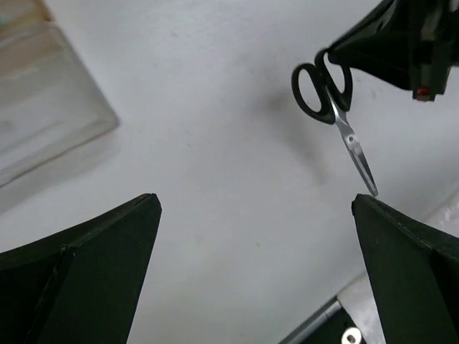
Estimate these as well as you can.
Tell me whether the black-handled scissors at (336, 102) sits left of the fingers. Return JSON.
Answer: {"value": false}
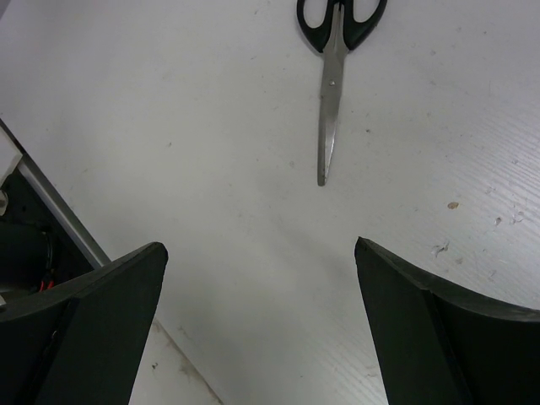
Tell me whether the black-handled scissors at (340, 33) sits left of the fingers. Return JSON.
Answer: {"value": false}
